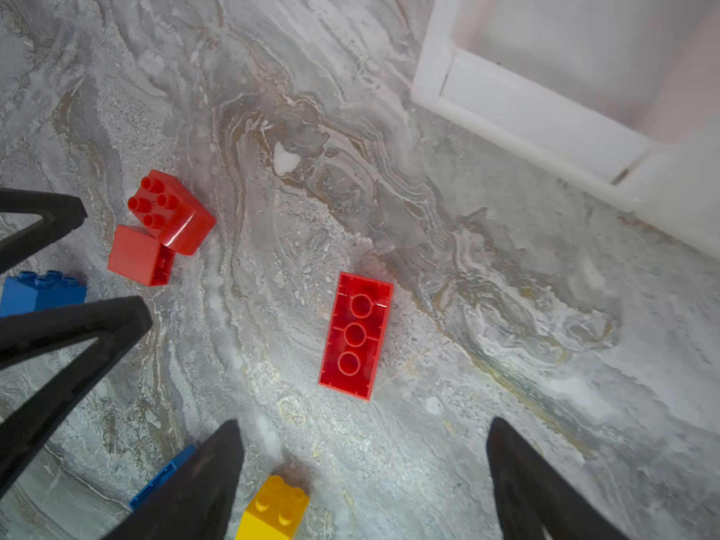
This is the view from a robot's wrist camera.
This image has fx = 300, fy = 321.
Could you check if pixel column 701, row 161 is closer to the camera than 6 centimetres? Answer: No.
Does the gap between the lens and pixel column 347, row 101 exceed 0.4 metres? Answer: No.
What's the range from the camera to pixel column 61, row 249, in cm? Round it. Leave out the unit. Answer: 25
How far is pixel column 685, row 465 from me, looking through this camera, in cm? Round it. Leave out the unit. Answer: 16
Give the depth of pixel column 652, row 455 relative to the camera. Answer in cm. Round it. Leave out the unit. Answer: 17
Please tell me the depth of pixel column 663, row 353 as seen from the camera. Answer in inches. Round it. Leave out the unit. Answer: 6
